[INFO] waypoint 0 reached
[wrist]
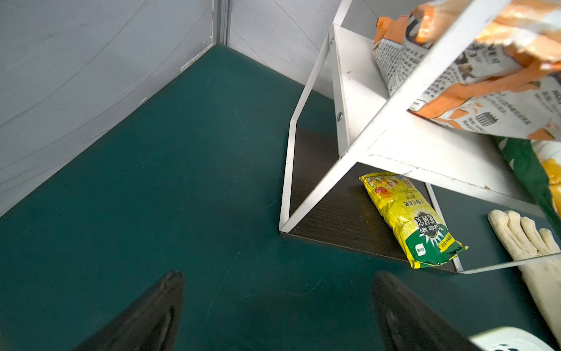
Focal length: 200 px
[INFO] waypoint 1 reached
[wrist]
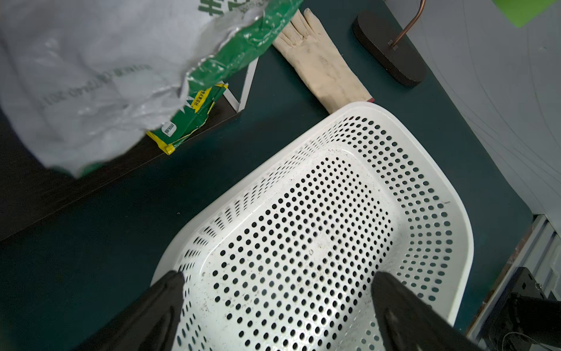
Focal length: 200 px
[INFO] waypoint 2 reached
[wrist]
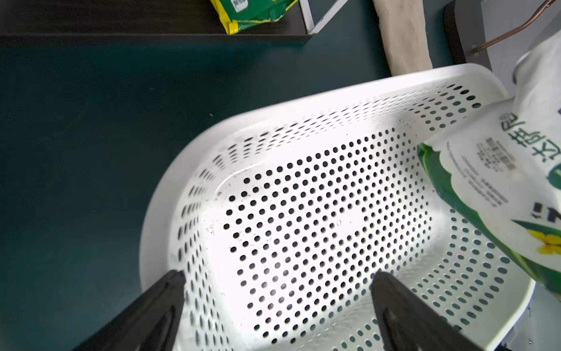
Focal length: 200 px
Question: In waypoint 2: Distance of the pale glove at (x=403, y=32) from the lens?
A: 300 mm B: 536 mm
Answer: A

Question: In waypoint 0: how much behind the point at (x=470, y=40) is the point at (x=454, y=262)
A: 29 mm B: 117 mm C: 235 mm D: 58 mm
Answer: C

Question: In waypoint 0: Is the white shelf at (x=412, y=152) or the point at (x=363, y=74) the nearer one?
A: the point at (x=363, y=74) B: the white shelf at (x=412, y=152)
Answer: B

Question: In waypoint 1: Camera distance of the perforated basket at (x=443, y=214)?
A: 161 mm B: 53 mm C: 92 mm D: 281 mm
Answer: D

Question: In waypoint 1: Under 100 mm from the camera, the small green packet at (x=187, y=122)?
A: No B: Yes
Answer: A

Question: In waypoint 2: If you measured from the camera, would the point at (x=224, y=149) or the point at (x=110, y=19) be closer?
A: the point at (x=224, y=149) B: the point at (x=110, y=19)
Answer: A

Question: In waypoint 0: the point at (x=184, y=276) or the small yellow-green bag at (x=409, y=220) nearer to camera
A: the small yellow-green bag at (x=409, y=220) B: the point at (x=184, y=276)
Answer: B

